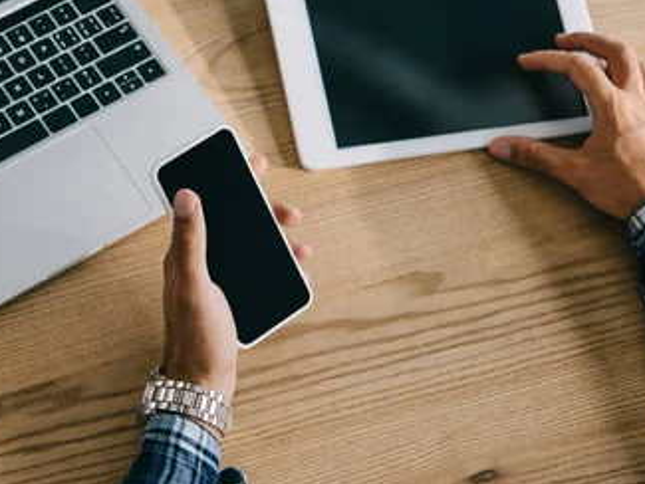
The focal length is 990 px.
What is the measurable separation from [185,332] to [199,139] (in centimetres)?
15

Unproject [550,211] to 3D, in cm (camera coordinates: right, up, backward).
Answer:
(20, 3, -90)

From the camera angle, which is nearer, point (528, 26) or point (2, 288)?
point (2, 288)

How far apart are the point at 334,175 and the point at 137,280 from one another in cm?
20

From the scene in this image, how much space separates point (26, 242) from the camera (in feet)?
2.55

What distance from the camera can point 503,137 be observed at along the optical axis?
2.96 ft

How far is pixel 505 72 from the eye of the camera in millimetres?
930

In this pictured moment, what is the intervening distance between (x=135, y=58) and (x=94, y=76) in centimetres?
4

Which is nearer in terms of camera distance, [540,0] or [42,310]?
[42,310]

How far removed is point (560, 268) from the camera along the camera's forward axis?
34.6 inches

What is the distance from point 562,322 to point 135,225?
365 mm

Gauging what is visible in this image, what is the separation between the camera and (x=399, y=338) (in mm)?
830

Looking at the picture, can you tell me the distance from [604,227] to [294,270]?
11.3 inches

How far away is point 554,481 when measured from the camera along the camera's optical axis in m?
0.80

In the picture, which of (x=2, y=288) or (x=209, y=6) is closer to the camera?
(x=2, y=288)

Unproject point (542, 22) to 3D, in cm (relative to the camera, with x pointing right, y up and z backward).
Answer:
(20, 21, -95)

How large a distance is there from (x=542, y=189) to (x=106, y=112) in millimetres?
390

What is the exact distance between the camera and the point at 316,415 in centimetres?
79

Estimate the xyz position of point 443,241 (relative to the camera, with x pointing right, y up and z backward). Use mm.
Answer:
(103, 1, -873)

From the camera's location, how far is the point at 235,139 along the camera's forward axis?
0.79 m

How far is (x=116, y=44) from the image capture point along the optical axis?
2.79ft
